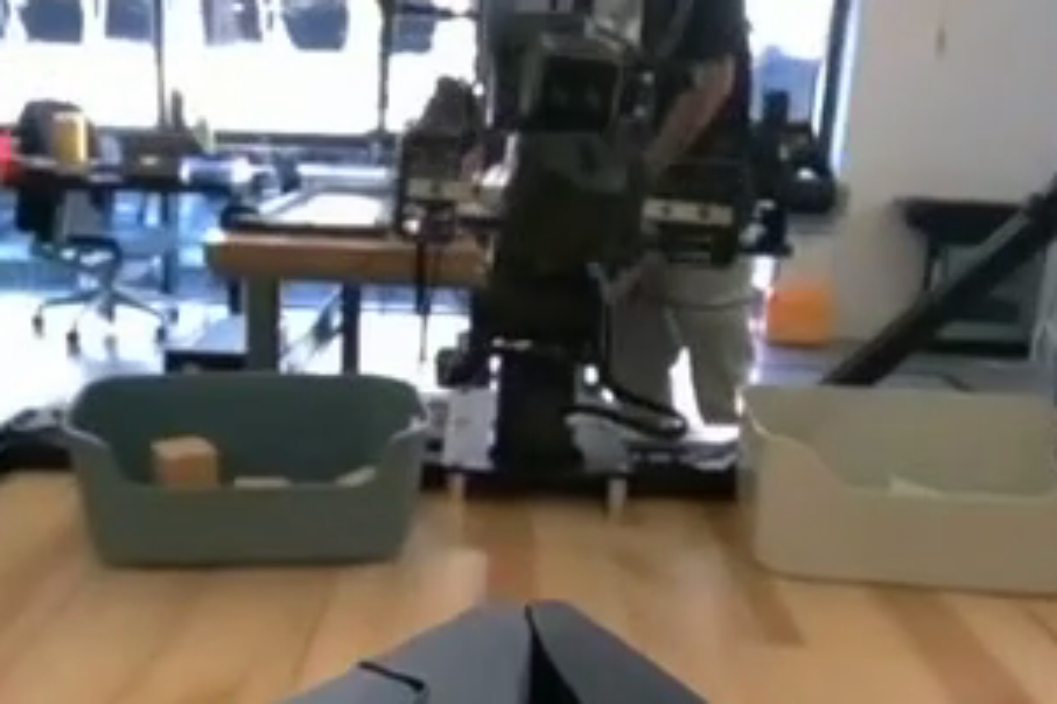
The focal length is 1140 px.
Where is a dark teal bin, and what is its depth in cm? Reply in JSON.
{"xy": [299, 429], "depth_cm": 73.0}
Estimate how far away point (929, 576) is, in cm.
62.8
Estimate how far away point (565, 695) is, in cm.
8.4
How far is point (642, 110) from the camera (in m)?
0.61
